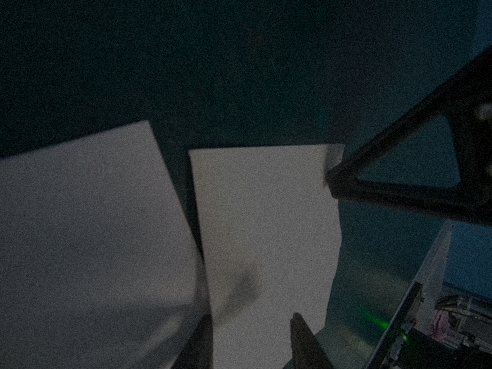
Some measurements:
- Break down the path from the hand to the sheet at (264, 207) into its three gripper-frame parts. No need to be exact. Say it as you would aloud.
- One centimetre to the right, then four centimetres up, then three centimetres forward
